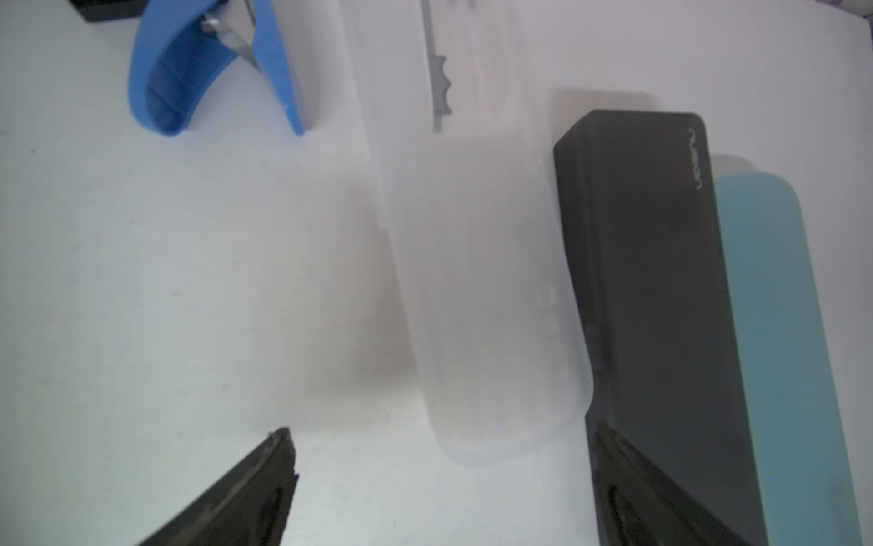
sideways move to the clip	0.093 metres to the left
sideways move to the teal case at pixel (780, 330)	0.200 metres to the right
sideways move to the black case at pixel (651, 283)	0.092 metres to the right
sideways move to the translucent case at pixel (487, 307)	0.019 metres to the right
up/down move to align with the clip (tool frame)	0.100 metres up
